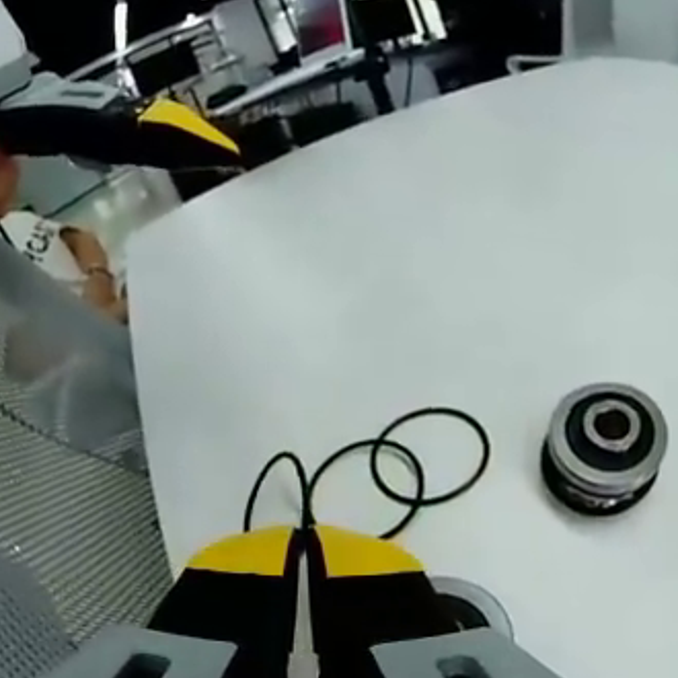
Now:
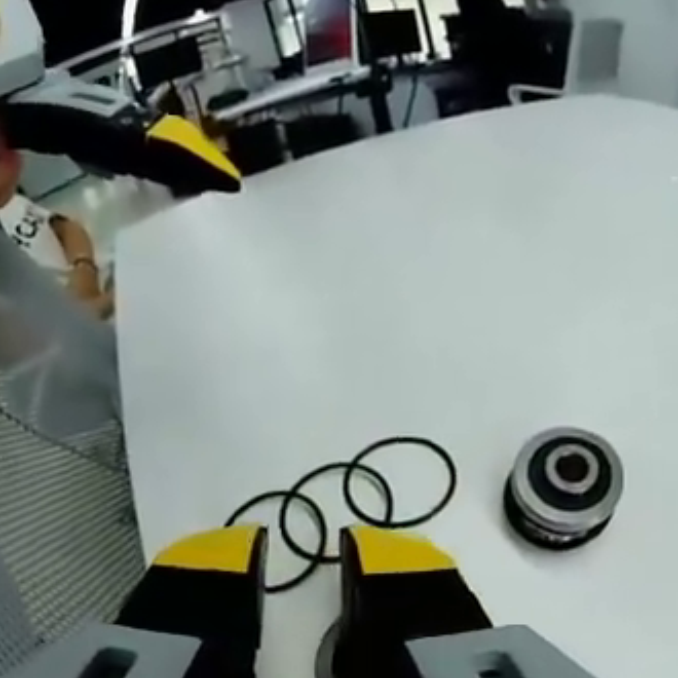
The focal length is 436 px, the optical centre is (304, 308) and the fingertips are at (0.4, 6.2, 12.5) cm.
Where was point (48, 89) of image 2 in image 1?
[36, 92]
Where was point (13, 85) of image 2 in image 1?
[1, 92]
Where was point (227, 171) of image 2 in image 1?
[225, 146]
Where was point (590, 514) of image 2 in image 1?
[634, 474]
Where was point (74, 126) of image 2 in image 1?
[67, 124]
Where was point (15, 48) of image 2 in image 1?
out of view
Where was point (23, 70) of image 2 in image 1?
[9, 77]
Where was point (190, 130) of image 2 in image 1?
[184, 112]
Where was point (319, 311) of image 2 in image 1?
[334, 290]
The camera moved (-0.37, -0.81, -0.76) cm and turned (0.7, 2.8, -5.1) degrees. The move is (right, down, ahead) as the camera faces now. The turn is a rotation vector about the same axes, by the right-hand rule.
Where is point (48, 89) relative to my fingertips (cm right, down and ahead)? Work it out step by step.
Same point in image 1: (36, 92)
Lens distortion: too large to triangulate
Depth by eye ≈ 17.3 cm
Right of the camera ≈ -13.0 cm
Down from the camera ≈ -11.2 cm
Offset = (right, down, depth) − fingertips = (-13.0, -11.2, 17.3) − (0.4, 6.2, 12.5) = (-13.4, -17.4, 4.8) cm
Between the fingers? no
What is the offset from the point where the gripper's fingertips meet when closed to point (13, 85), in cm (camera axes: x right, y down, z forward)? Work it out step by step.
Same point in image 1: (1, 92)
Lens distortion: too large to triangulate
Depth by eye ≈ 16.1 cm
Right of the camera ≈ -14.6 cm
Down from the camera ≈ -11.2 cm
Offset = (right, down, depth) − fingertips = (-14.6, -11.2, 16.1) − (0.4, 6.2, 12.5) = (-15.0, -17.4, 3.6) cm
Between the fingers? no
